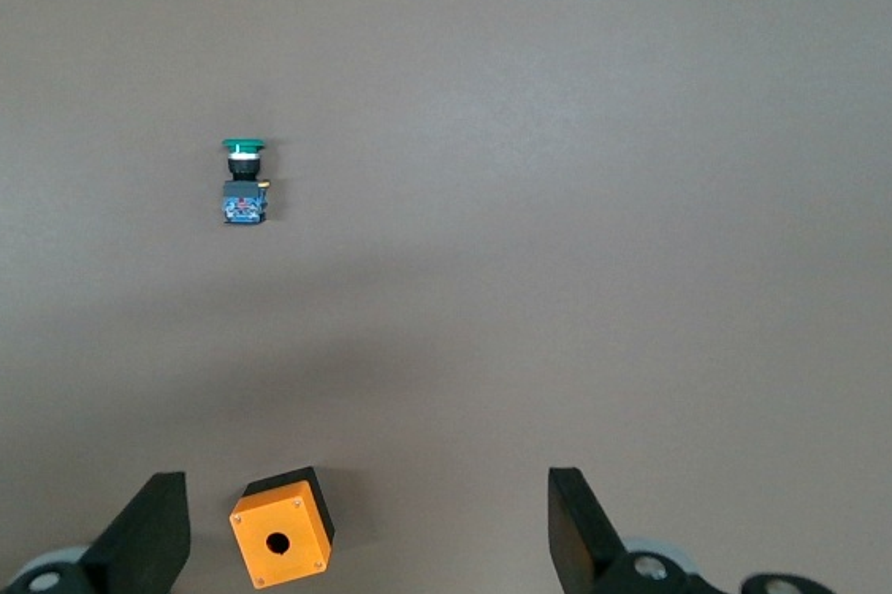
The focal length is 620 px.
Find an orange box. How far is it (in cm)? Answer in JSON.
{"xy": [281, 520], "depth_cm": 57.2}
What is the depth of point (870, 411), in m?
0.613
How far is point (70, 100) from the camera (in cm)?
58.7
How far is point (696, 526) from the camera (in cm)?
63.2
